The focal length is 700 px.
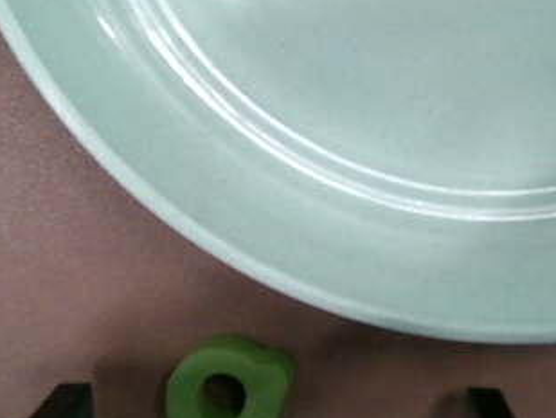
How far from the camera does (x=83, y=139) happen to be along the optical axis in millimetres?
120

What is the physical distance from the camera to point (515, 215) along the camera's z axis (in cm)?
13.7

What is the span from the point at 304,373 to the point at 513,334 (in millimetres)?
52

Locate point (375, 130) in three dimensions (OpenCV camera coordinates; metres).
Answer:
(0.020, -0.016, 0.138)

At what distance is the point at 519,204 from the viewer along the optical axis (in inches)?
5.42

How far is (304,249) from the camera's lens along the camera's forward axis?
12.8cm

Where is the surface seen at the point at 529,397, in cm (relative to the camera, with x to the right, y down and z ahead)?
(5.6, 4.2, 15.4)

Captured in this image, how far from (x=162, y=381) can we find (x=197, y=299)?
0.021 meters

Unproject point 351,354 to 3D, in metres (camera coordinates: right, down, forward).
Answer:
(0.016, 0.032, 0.155)

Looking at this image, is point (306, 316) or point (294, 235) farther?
point (306, 316)

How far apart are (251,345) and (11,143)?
0.219 ft

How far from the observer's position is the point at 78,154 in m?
0.151

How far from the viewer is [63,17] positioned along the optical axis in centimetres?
12.2

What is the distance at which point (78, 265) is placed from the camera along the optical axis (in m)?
0.156

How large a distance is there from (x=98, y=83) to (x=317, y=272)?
0.051 meters

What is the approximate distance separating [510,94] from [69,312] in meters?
0.105

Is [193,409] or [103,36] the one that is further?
[193,409]

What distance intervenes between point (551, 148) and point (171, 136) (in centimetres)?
7.5

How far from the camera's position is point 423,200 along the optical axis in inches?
5.47

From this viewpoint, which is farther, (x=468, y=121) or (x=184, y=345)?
(x=184, y=345)

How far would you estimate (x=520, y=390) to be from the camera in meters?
0.154
